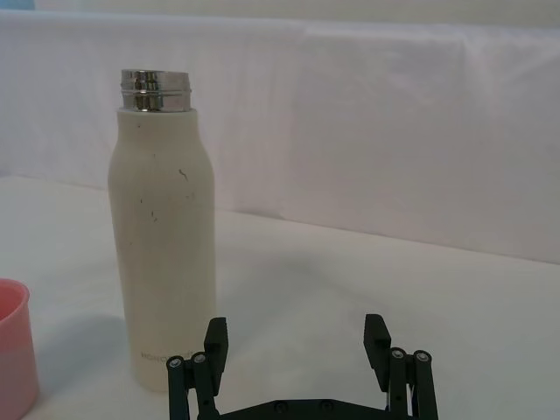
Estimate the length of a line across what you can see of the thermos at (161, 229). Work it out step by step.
True span ≈ 6.3 cm
Opposite edges: (113, 231), (213, 228)
Span in pixels = √((213 − 113)² + (231 − 228)²) = 100 px
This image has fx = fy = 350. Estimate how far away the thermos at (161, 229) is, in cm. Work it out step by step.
Depth = focal length × true span ÷ span in pixels = 350 × 6.3 ÷ 100 = 22.1 cm
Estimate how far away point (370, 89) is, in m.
0.47
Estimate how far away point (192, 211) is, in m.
0.21
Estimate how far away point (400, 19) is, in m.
0.48
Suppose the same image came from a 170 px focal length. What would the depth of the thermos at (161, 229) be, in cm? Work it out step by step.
Depth = focal length × true span ÷ span in pixels = 170 × 6.3 ÷ 100 = 10.7 cm
